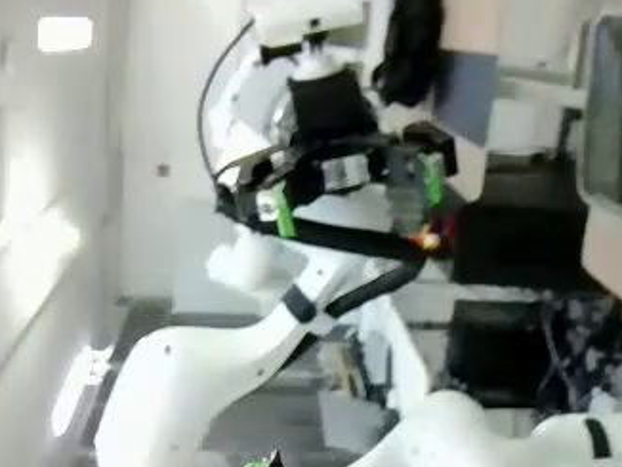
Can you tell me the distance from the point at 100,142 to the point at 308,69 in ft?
16.074

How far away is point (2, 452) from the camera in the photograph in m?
3.237

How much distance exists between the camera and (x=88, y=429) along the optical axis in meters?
4.440

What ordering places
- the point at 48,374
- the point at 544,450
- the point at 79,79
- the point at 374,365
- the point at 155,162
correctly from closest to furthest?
the point at 544,450
the point at 374,365
the point at 48,374
the point at 79,79
the point at 155,162

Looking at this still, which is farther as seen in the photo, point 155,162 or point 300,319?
point 155,162

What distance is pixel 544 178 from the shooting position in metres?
1.964

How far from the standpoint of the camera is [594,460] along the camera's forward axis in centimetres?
72.3

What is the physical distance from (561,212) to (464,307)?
1.094 meters

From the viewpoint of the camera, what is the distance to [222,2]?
214.19 inches

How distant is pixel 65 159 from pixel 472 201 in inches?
128.46

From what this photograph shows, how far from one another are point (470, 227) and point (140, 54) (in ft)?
14.166

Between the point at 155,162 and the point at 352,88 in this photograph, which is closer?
the point at 352,88

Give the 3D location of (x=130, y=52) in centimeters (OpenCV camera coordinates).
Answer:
(-148.2, -146.0, 546.5)

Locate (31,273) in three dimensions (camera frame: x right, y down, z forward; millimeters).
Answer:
(-1577, 201, 3744)

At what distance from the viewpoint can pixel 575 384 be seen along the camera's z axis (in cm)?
261.3

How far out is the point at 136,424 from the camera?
0.705m

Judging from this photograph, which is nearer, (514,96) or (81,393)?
(514,96)

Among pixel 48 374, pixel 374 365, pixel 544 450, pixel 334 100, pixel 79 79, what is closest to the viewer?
pixel 334 100

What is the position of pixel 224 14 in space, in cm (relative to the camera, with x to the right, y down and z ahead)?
(-73.0, -175.5, 546.3)

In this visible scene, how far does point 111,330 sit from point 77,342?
791 millimetres

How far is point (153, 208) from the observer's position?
19.166 ft

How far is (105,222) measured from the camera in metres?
5.571

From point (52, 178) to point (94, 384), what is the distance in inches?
62.95
